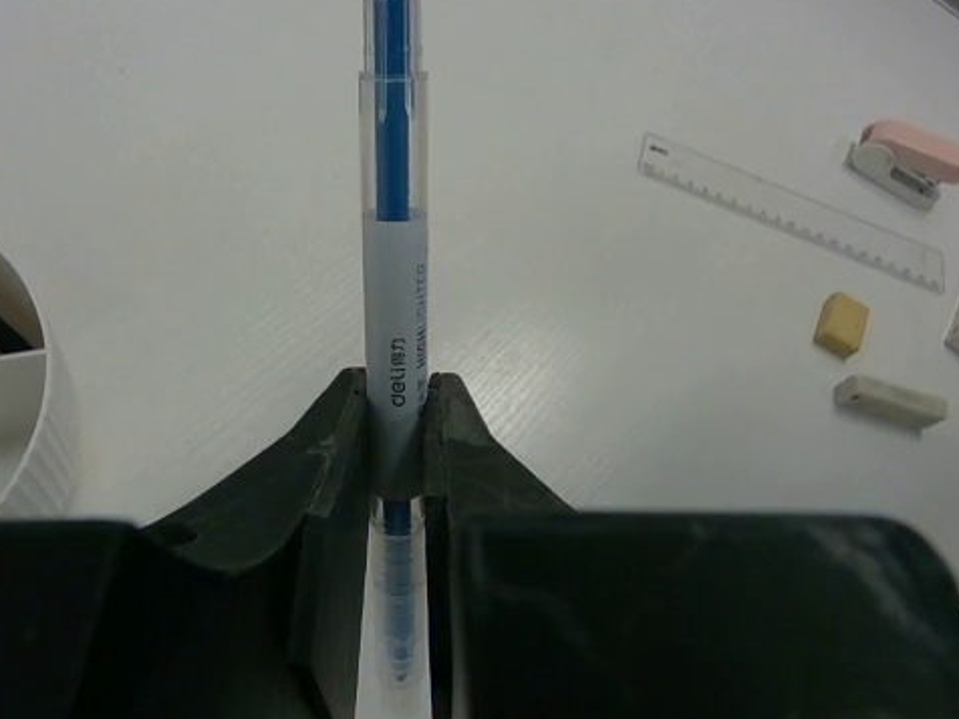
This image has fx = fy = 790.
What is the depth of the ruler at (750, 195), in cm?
50.7
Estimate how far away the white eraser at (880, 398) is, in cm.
40.5
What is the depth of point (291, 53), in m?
0.47
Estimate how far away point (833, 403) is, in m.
0.43
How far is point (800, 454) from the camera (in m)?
0.41
